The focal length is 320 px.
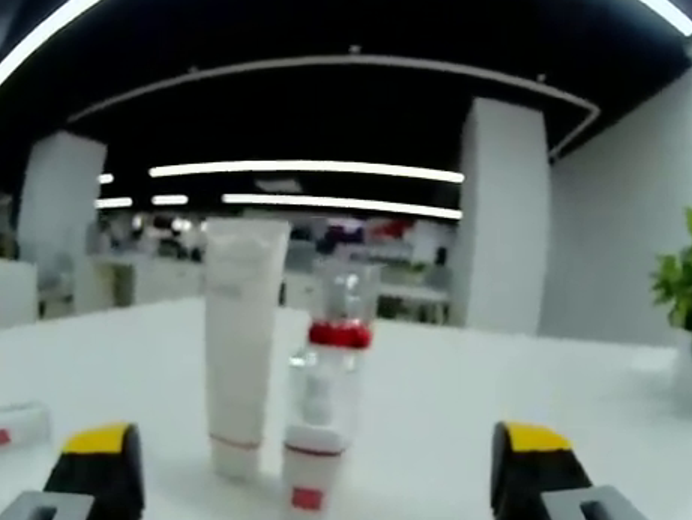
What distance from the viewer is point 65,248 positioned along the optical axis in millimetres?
2895

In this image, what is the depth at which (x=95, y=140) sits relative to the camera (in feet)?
11.120

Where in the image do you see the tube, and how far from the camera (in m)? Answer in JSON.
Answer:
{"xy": [242, 343], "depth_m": 0.187}

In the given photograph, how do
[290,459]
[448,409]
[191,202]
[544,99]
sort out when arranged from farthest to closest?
[191,202], [544,99], [448,409], [290,459]

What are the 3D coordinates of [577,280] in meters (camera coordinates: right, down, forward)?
(2.473, 0.152, 2.729)

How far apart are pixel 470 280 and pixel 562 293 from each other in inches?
57.76

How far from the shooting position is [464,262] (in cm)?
281.2

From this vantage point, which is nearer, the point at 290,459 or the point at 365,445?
the point at 290,459

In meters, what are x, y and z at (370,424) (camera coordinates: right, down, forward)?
(0.029, 0.177, 0.311)

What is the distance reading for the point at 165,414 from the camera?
0.260 meters

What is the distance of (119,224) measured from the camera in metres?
3.882

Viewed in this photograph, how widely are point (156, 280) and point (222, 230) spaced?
2870 mm

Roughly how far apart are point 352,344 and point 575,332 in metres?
3.452

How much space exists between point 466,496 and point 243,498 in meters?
0.171

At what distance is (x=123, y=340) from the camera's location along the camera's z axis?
453mm

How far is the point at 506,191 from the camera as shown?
2.511 m

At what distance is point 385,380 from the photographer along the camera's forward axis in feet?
1.488
